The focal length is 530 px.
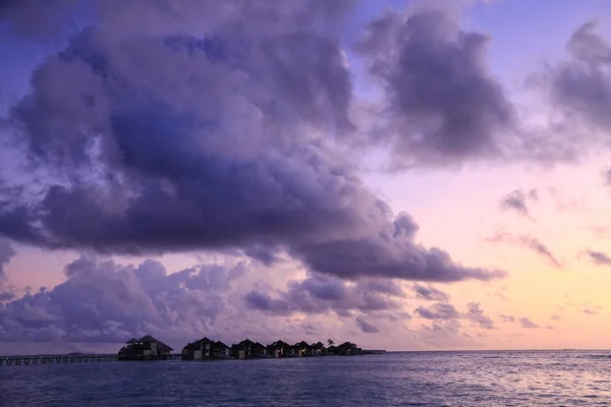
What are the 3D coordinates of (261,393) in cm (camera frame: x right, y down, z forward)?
(-600, 2571, 7181)

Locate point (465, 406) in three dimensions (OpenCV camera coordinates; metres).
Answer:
(17.68, 22.39, 58.47)

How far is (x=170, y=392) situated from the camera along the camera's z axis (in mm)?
74750

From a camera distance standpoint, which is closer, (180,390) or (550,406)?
(550,406)

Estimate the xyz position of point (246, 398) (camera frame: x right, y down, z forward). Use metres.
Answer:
(-7.26, 24.19, 65.81)

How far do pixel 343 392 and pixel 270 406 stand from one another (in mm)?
17899

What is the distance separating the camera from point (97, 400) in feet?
212

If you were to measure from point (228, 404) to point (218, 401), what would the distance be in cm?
351

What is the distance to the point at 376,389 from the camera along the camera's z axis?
7812 centimetres

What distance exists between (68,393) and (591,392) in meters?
72.7

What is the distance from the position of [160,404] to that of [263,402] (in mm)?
11826

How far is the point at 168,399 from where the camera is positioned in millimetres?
66000

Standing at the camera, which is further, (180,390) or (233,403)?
(180,390)

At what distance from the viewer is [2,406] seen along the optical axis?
2330 inches

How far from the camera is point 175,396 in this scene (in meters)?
69.5

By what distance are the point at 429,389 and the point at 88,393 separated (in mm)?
49200

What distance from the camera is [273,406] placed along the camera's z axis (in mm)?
58188

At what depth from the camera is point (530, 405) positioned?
59.8m

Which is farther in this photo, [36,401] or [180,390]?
[180,390]

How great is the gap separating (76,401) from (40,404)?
4021 millimetres

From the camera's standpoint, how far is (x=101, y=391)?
76688mm
